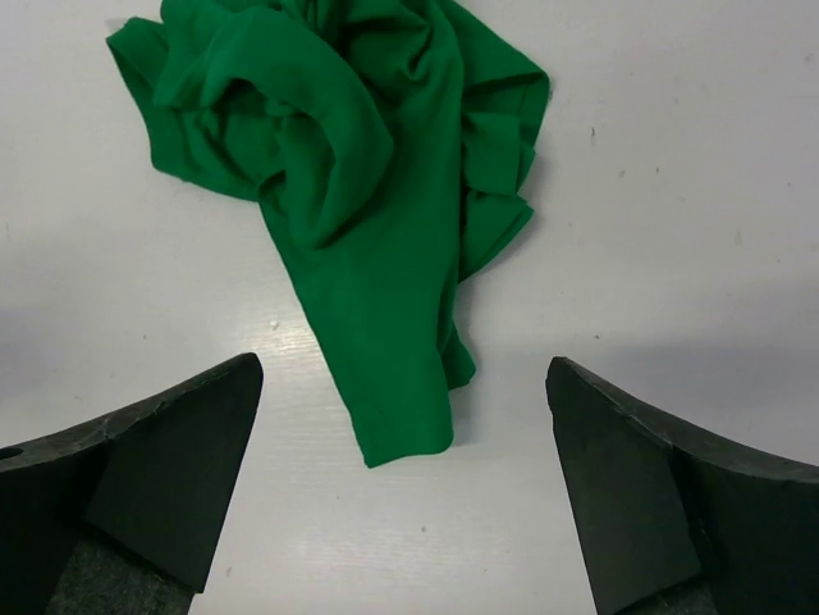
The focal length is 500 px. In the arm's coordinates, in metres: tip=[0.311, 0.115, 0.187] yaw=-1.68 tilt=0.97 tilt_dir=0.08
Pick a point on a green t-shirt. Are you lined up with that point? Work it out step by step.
Green t-shirt: pixel (371, 231)
Spot straight below the gripper: (485, 354)
Offset right in the picture: about -0.067 m
Offset up in the picture: about 0.075 m
Picture right, in the arm's axes = (cos(yaw), sin(yaw)) = (cos(-1.68), sin(-1.68)) = (-0.109, -0.994)
Picture up, in the arm's axes = (-sin(yaw), cos(yaw)) = (0.994, -0.109)
Move = offset right * picture right + offset up * picture up = -0.067 * (-0.109, -0.994) + 0.075 * (0.994, -0.109) = (0.082, 0.058) m
New position = tip + move = (0.311, 0.115) + (0.082, 0.058) = (0.393, 0.173) m
Distance to move = sqrt(0.082^2 + 0.058^2) = 0.100 m
Lined up (within 0.02 m)? 0.100 >= 0.02, so no
